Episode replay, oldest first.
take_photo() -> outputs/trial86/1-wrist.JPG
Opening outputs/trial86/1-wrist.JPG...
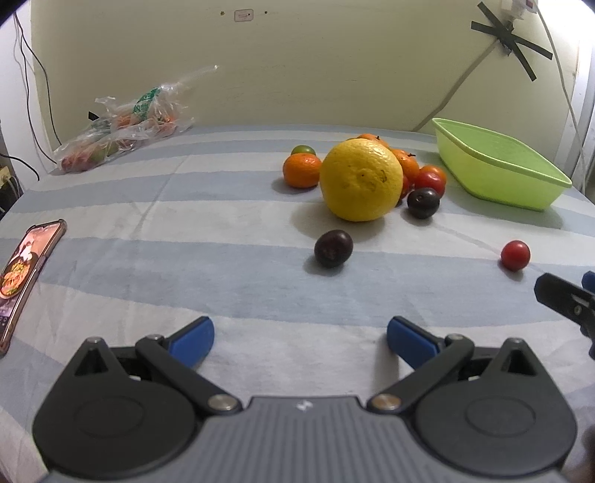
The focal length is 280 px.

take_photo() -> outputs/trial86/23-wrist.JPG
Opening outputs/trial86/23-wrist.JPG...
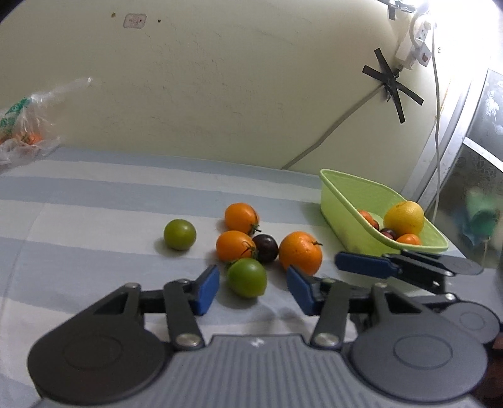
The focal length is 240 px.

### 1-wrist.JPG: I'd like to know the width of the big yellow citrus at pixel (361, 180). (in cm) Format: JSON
{"value_cm": 6}

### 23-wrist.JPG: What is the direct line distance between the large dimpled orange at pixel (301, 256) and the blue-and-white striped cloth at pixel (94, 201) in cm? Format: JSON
{"value_cm": 21}

